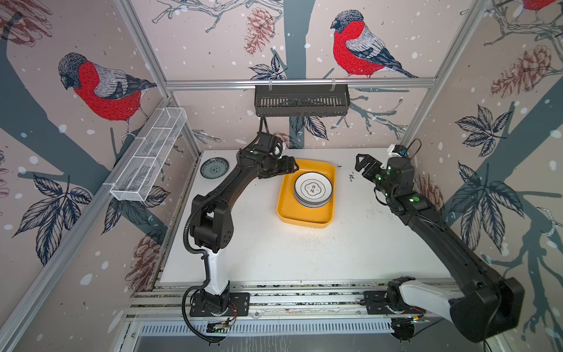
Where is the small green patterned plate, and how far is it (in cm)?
(215, 167), 115.1 cm
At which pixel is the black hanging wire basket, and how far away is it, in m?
(271, 100), 0.952 m
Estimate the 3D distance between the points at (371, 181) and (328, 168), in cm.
37.4
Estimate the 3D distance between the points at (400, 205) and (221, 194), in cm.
46.0
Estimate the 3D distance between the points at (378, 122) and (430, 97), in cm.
24.6
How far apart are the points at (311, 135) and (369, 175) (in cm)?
56.6
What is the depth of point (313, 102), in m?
1.067
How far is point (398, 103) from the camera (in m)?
1.049
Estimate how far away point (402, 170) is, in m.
0.546
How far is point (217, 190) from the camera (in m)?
0.544
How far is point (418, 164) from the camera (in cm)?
110.4
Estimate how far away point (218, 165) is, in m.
1.165
